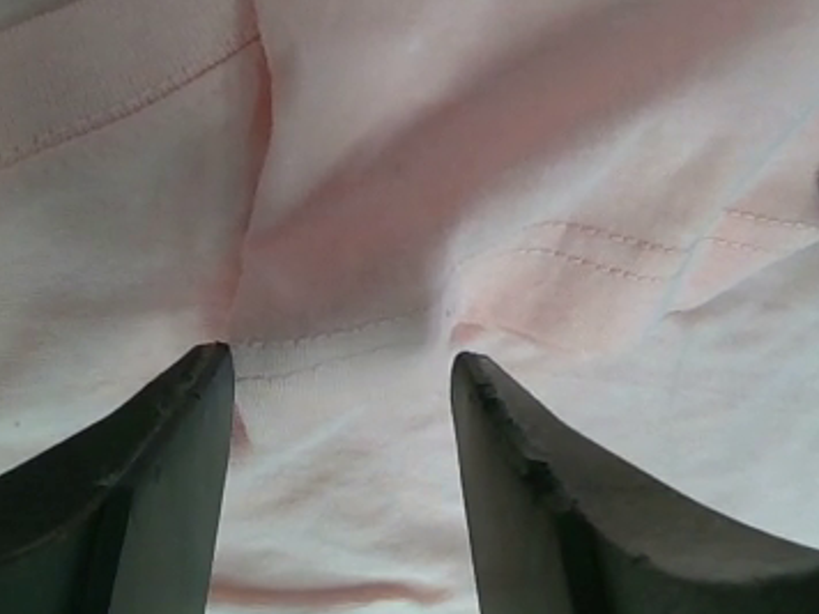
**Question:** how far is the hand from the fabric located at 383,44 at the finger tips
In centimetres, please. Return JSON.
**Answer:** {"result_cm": 5.5}

